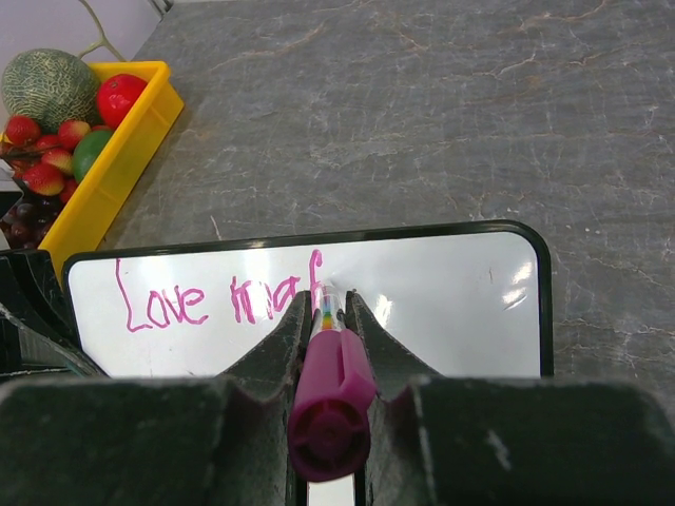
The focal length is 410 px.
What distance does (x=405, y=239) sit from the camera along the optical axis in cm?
20.7

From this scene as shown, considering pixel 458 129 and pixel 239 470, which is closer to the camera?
pixel 239 470

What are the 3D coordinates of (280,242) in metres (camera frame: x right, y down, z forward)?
(-0.030, -0.006, 0.227)

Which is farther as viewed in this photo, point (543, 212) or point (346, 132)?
point (346, 132)

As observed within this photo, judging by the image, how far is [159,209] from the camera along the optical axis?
0.493 m

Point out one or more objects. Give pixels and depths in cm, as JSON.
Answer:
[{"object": "magenta marker", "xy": [330, 385], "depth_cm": 7.5}]

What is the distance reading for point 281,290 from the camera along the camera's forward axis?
23.2 cm

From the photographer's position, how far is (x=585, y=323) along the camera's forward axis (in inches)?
11.48

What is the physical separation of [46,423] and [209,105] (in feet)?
1.909

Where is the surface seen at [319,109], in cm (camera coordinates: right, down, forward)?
(-1.9, -16.9, 48.1)

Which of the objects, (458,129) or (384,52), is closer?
(458,129)

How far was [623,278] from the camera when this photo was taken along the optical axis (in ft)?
0.972

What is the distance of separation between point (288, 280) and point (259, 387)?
0.159 metres

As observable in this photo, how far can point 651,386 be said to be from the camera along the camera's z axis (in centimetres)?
26.3

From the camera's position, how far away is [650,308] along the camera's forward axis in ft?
0.928

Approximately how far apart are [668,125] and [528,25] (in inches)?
7.15

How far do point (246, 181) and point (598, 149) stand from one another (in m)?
0.345

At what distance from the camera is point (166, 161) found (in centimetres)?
53.0
